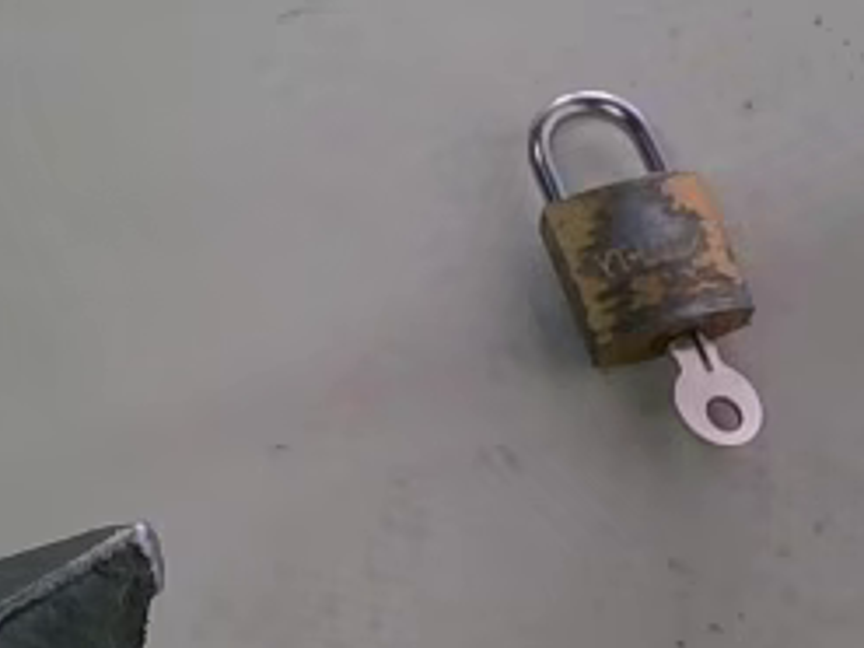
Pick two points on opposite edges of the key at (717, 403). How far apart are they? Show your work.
Physical span ~ 1.6 cm
Edges: (671, 353), (749, 438)
Span in the image = sqrt((749 - 671)**2 + (438 - 353)**2) = 115 px
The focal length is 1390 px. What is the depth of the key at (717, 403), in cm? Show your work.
Distance from the camera = focal length * physical span / span in the image = 1390 * 1.6 / 115 = 19.3 cm
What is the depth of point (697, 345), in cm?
19.6
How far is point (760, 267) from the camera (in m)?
0.206
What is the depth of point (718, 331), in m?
0.199
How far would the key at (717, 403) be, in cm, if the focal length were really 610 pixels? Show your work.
Distance from the camera = focal length * physical span / span in the image = 610 * 1.6 / 115 = 8.5 cm
